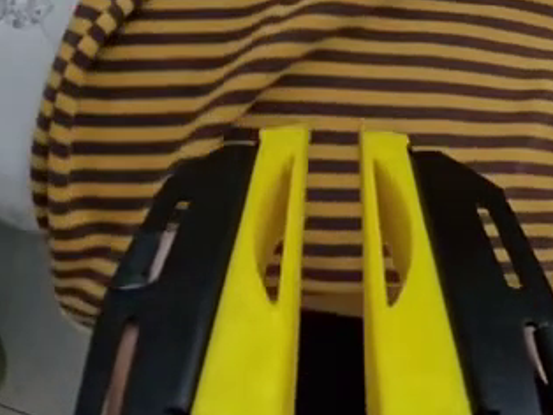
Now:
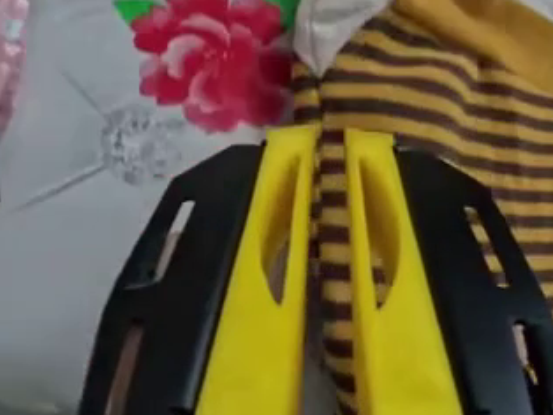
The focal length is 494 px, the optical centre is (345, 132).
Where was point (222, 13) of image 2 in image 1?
out of view
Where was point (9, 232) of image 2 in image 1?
out of view
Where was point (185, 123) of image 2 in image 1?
out of view
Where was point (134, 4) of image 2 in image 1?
out of view
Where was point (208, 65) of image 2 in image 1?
out of view
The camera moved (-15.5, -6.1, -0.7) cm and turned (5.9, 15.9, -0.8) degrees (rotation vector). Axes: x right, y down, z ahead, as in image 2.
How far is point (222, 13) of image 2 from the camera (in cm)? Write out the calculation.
Same point in image 1: out of view, so can't triangulate
Depth ≈ 23.2 cm
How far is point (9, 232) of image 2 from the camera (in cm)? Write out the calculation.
Same point in image 1: out of view, so can't triangulate
Depth ≈ 16.7 cm
